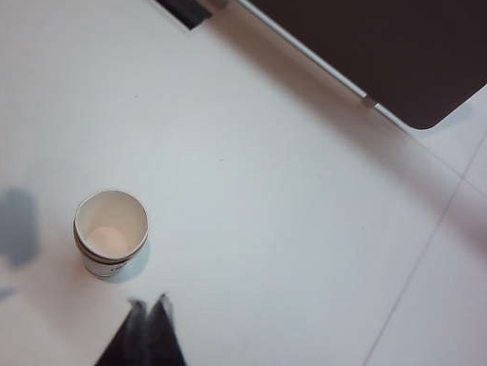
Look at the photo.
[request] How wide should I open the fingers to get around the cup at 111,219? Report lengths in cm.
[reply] about 7.4 cm
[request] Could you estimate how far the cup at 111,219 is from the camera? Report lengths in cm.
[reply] about 50.5 cm
